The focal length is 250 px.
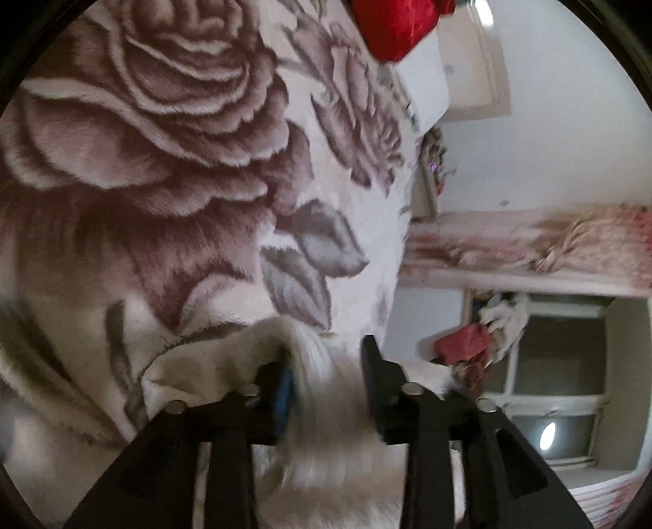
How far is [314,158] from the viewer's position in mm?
350

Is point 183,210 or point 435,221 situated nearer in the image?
point 183,210

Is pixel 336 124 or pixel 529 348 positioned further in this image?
pixel 529 348

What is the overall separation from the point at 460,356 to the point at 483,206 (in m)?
1.153

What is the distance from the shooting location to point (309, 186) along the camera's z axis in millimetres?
347

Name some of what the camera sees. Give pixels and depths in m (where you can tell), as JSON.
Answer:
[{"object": "window", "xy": [562, 386]}, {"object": "white garment", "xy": [321, 366]}, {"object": "floral curtain", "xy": [529, 243], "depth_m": 1.042}]

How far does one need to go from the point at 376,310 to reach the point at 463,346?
883 mm

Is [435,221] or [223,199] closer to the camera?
[223,199]

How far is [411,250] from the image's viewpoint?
4.770ft

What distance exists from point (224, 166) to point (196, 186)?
0.135 feet

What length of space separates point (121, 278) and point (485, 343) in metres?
1.651

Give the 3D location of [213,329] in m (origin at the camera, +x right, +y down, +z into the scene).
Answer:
(-0.108, 0.050, 0.226)

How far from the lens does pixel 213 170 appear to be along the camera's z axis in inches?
8.33

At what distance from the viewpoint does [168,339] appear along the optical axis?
0.603ft

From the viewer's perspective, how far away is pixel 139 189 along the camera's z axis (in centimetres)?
15.1

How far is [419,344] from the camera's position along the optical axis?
1.324m

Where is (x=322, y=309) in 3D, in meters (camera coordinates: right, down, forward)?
(-0.001, 0.047, 0.394)

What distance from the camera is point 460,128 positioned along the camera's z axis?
3.647ft
